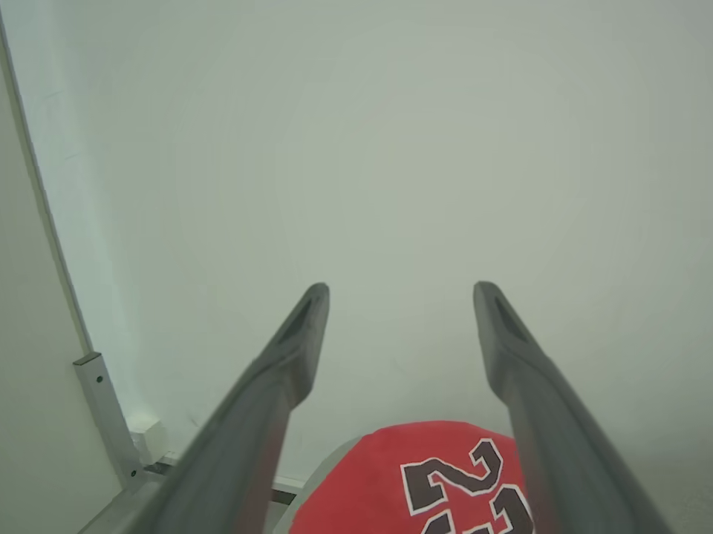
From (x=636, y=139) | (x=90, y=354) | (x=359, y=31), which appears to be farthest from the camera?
(x=90, y=354)

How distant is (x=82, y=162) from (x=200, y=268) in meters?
0.31

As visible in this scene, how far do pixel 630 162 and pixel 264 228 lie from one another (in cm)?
53.0

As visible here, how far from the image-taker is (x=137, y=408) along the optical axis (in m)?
0.80

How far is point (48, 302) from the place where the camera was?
66.8 cm

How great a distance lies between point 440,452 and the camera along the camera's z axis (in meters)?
0.27

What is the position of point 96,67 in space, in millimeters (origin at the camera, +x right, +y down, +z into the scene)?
(-441, -340, 654)

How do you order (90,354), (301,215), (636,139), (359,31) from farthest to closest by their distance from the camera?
(90,354)
(301,215)
(359,31)
(636,139)

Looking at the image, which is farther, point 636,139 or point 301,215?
point 301,215

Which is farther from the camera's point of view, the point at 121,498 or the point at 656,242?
the point at 121,498

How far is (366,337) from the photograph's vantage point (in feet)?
1.93

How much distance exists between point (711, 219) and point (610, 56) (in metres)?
0.23

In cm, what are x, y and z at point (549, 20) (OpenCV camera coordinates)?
(22.6, -29.2, 40.1)

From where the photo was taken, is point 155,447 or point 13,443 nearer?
point 13,443

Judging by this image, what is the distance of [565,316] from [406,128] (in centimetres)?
34.2

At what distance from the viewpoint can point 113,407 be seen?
2.432 ft

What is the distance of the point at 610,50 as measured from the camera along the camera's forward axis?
385 mm

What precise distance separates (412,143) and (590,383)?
0.43m

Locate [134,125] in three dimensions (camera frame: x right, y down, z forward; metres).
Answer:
(-0.375, -0.240, 0.654)

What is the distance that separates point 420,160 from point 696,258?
1.236 feet

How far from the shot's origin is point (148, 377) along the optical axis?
78.9 cm

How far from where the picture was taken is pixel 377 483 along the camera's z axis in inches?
10.52

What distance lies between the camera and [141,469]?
777mm
